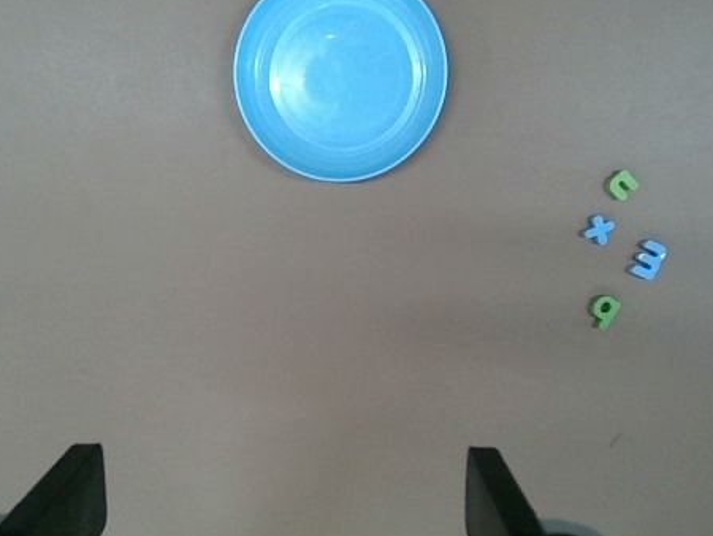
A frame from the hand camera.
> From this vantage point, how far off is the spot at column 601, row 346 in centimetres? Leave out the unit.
65.3
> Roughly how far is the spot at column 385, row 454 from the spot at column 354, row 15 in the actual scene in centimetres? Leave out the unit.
45.2
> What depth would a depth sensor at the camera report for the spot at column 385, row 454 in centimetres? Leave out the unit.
67.1
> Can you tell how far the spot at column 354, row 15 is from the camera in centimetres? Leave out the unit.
57.3
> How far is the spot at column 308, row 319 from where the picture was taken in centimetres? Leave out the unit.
63.8
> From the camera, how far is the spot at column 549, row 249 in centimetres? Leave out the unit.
63.1
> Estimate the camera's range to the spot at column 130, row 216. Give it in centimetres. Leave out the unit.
61.2
